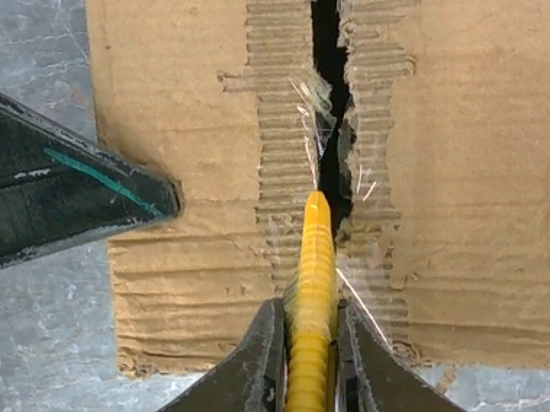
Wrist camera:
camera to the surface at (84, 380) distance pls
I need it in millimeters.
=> The depth is 390 mm.
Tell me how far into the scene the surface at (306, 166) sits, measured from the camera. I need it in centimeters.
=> Roughly 18.8 cm.
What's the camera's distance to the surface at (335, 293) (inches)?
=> Close to 5.4 in.
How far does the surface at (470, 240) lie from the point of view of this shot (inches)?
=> Maybe 6.8 in.
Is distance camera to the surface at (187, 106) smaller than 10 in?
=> yes
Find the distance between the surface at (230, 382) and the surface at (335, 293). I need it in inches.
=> Around 2.0 in.
